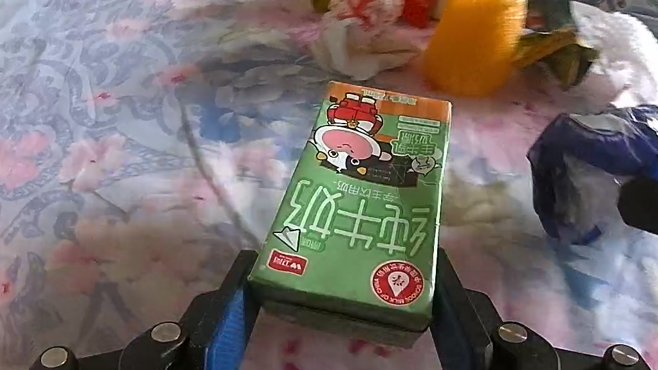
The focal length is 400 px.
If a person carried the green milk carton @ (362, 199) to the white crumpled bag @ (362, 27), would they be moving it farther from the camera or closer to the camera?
farther
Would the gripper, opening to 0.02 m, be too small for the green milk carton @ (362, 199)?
Yes.
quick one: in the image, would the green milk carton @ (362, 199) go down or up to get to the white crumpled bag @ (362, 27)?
up
